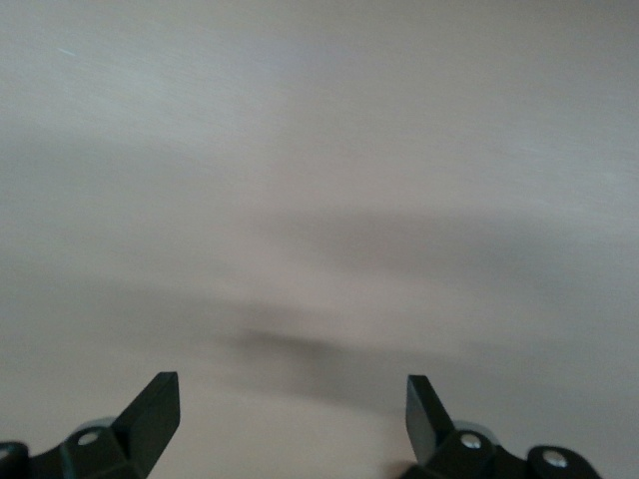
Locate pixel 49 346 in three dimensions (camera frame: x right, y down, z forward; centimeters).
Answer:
(-15.4, 6.0, 21.6)

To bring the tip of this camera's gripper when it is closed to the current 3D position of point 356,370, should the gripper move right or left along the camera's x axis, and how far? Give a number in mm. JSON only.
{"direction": "right", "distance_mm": 30}

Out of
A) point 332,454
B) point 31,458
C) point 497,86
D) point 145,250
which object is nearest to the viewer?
point 31,458

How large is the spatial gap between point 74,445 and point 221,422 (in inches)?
5.25

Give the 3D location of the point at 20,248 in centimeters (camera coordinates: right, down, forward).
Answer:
(-16.1, 0.4, 20.5)

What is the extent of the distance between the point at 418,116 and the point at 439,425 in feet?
0.44

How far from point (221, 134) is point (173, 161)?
2.8 cm

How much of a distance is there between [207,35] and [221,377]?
17.8 centimetres

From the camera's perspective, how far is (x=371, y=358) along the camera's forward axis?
0.695 ft

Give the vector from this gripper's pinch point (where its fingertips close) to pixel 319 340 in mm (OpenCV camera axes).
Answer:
(10, -5, 47)

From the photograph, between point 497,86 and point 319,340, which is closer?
point 497,86

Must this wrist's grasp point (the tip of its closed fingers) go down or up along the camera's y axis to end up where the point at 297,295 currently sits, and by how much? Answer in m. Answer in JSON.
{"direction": "up", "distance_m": 0.031}

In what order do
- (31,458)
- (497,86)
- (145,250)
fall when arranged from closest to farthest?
1. (31,458)
2. (497,86)
3. (145,250)

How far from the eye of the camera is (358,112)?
0.18m

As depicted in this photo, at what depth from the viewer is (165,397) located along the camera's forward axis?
0.14 m

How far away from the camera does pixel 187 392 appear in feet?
0.72

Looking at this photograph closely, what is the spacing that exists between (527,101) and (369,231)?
97 mm

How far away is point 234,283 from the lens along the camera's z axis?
0.674 feet

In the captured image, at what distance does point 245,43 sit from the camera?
0.18 metres

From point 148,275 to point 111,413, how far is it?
9.0cm

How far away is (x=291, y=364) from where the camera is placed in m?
0.21

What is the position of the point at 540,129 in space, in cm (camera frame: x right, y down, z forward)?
(10.5, -5.4, 18.4)

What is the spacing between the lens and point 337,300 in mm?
206

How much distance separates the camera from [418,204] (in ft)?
0.63

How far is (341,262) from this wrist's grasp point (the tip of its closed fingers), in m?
0.07

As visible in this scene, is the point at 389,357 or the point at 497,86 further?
the point at 389,357
